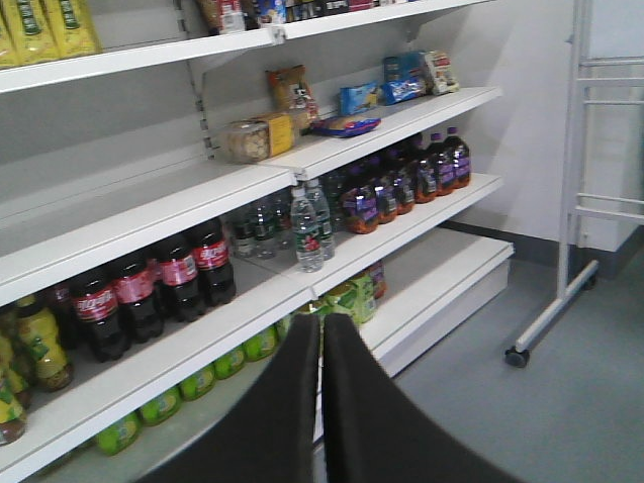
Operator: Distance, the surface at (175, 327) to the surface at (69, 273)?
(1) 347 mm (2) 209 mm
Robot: (1) 347 mm
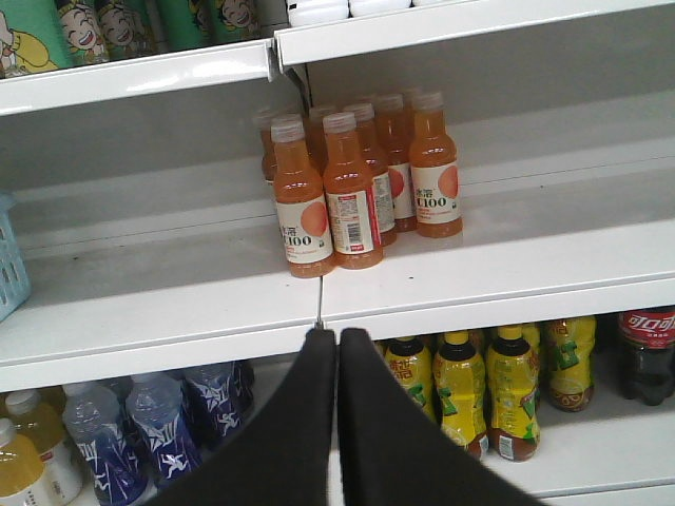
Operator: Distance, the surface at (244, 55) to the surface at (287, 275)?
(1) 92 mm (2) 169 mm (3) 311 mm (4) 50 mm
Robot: (3) 311 mm
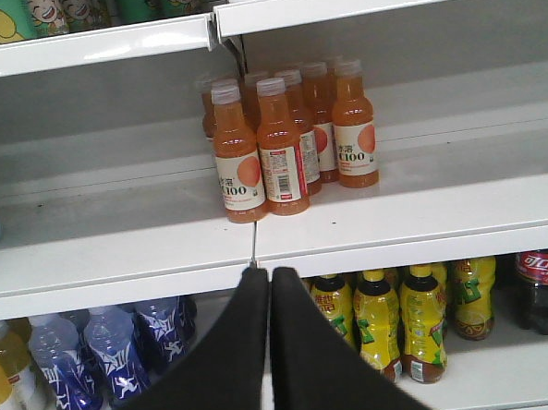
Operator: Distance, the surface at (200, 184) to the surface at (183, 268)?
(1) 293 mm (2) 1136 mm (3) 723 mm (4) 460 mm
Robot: (1) 293 mm
